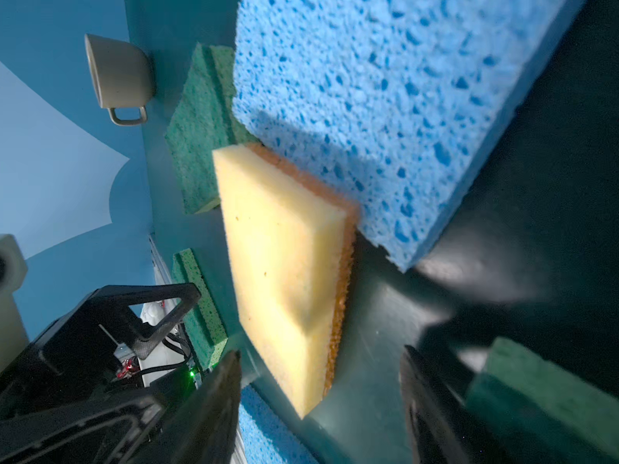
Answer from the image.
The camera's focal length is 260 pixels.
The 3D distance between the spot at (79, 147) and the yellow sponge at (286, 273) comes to 50.5 centimetres.
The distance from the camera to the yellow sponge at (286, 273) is 9.7 centimetres.
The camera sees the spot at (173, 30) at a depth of 21.8 centimetres.
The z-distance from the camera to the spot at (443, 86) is 5.8 centimetres.
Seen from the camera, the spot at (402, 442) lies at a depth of 11.2 centimetres.
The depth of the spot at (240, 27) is 11.4 centimetres.
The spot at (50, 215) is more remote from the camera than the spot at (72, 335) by 26.2 centimetres.
